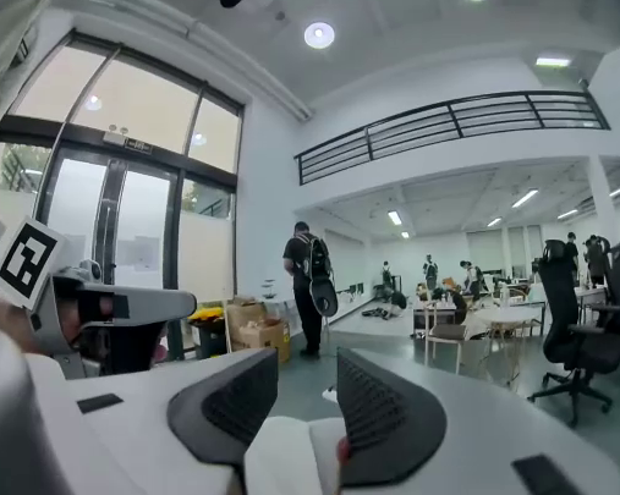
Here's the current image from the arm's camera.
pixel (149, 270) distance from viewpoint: 184 centimetres
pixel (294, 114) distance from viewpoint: 403 centimetres
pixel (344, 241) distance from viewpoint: 647 centimetres
